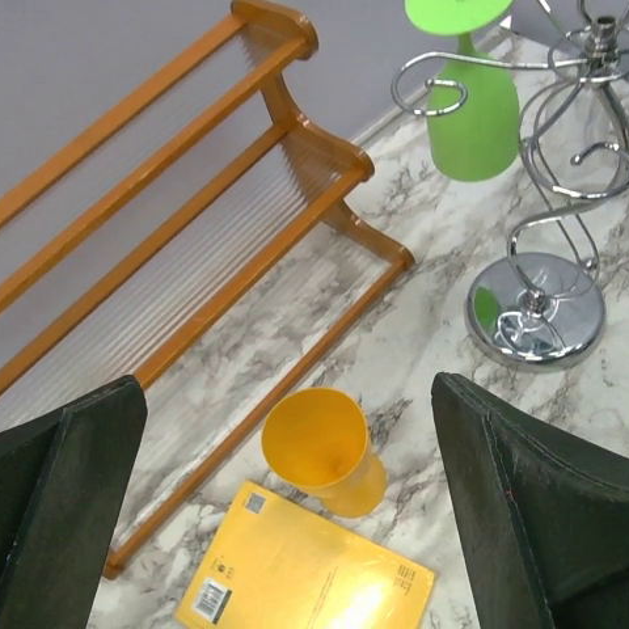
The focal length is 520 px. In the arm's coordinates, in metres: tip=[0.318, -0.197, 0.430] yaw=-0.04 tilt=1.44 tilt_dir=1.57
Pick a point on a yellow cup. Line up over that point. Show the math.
Yellow cup: pixel (315, 433)
Spot straight below the gripper: (403, 563)
Offset right in the picture ~ -0.062 m
Offset up in the picture ~ 0.100 m
Picture right, in the arm's axes = (cos(yaw), sin(yaw)) = (cos(-0.04), sin(-0.04)) = (0.999, -0.040)
Picture up, in the arm's axes = (-sin(yaw), cos(yaw)) = (0.040, 0.999)
Move = offset right * picture right + offset up * picture up = -0.062 * (0.999, -0.040) + 0.100 * (0.040, 0.999) = (-0.058, 0.102) m
Goal = tip + move = (0.318, -0.197) + (-0.058, 0.102) = (0.260, -0.095) m
Length of the move = sqrt((-0.058)**2 + 0.102**2) = 0.117 m
Already lined up (within 0.02 m)? 0.117 >= 0.02, so no
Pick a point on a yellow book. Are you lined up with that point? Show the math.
Yellow book: pixel (279, 569)
Spot straight below the gripper: (403, 563)
Offset right in the picture ~ -0.121 m
Offset up in the picture ~ -0.001 m
Picture right, in the arm's axes = (cos(yaw), sin(yaw)) = (cos(-0.04), sin(-0.04)) = (0.999, -0.040)
Picture up, in the arm's axes = (-sin(yaw), cos(yaw)) = (0.040, 0.999)
Move = offset right * picture right + offset up * picture up = -0.121 * (0.999, -0.040) + (-0.001) * (0.040, 0.999) = (-0.121, 0.004) m
Goal = tip + move = (0.318, -0.197) + (-0.121, 0.004) = (0.197, -0.193) m
Length of the move = sqrt((-0.121)**2 + 0.004**2) = 0.121 m
Lined up (within 0.02 m)? 0.121 >= 0.02, so no
